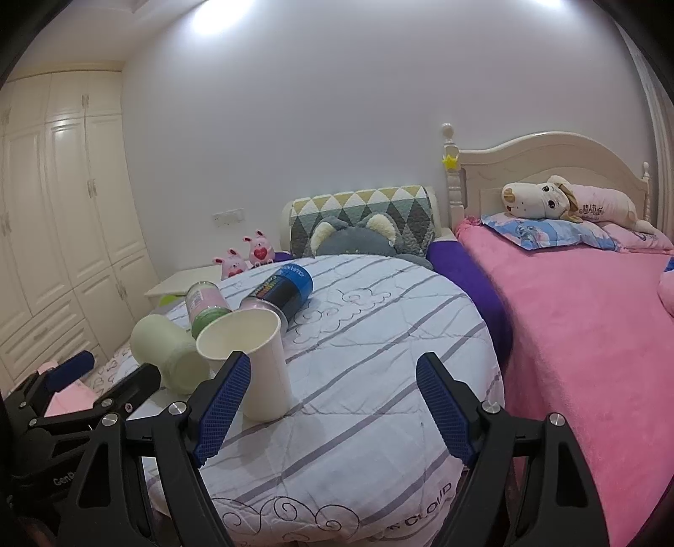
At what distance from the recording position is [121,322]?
1.464 m

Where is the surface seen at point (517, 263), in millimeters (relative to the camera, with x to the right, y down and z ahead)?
(611, -82, 699)

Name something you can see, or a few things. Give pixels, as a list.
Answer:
- pink bed [590, 336]

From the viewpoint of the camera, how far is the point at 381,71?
0.909m

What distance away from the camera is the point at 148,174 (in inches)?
56.23

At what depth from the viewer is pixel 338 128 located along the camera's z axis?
1.104 metres

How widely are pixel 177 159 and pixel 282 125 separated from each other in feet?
2.564

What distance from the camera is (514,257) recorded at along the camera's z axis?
73.6 centimetres

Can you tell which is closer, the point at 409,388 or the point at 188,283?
the point at 409,388

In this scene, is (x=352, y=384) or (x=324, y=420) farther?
(x=352, y=384)

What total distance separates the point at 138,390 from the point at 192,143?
66.73 inches

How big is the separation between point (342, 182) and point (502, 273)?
87.9 cm

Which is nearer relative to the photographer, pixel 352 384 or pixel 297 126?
pixel 352 384

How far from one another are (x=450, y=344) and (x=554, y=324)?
41.8cm

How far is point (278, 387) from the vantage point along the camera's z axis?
197 millimetres

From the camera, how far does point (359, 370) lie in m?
0.246

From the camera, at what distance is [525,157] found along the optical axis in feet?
2.971

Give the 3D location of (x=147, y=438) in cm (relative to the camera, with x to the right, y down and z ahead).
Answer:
(-5.9, 4.8, 5.7)
